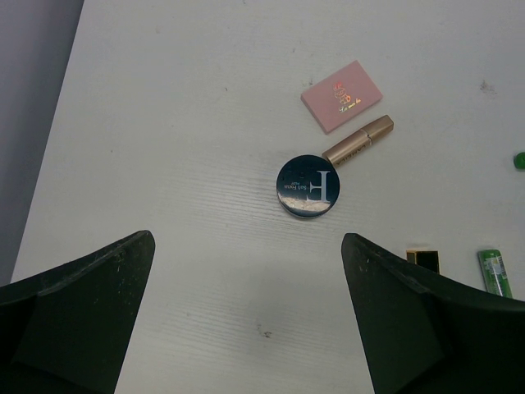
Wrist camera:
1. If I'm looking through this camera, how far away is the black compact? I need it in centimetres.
31.8 cm
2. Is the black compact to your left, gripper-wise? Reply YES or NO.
NO
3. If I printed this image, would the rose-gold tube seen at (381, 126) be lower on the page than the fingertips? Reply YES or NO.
NO
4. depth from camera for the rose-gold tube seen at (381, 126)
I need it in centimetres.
32.9 cm
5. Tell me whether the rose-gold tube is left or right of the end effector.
Right
